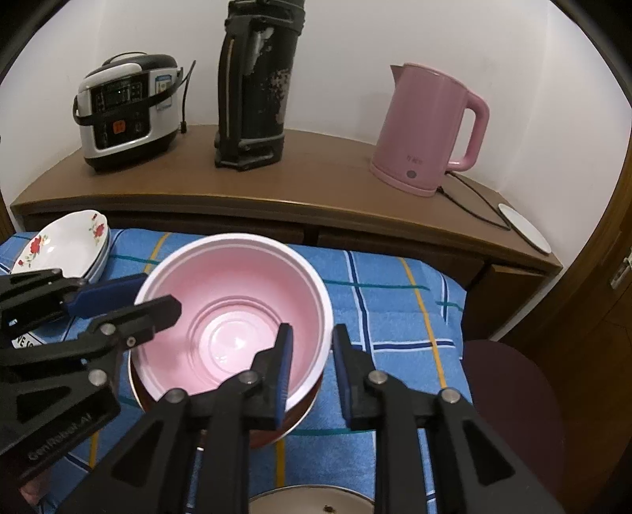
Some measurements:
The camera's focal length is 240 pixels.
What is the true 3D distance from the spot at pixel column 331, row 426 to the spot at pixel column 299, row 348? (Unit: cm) around 7.8 centimeters
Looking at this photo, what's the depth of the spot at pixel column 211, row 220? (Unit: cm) around 30.0 centimeters
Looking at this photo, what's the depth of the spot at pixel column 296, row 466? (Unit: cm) around 13.6 centimeters
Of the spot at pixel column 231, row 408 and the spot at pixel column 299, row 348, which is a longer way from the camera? the spot at pixel column 299, row 348
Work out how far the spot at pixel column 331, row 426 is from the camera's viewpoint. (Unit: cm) around 16.3 centimeters
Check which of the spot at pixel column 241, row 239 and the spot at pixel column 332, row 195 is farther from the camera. the spot at pixel column 332, row 195
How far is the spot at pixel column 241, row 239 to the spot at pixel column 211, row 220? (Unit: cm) around 17.7 centimeters
